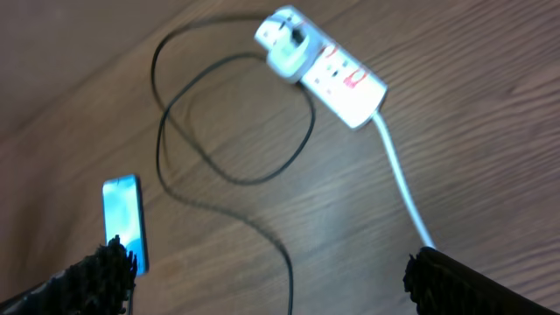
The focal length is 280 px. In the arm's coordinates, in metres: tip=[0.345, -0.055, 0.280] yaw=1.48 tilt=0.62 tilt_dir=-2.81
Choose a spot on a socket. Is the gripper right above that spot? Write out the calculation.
Socket: at (337, 74)
Spot straight below the gripper: (340, 210)
Gap right in the picture ≈ 0.002 m
Gap up in the picture ≈ 0.176 m
Picture right, in the arm's axes = (cos(yaw), sin(yaw)) = (cos(1.48), sin(1.48)) = (0.091, 0.996)
Picture up, in the arm's axes = (-sin(yaw), cos(yaw)) = (-0.996, 0.091)
Move = gap right · picture right + gap up · picture up = 0.002 · (0.091, 0.996) + 0.176 · (-0.996, 0.091) = (-0.175, 0.018) m
New position = tip + move = (0.345, -0.055) + (-0.175, 0.018) = (0.170, -0.037) m
Distance to move = √((-0.175)² + 0.018²) = 0.176 m
Lined up (within 0.02 m)? 0.176 ≥ 0.02, so no
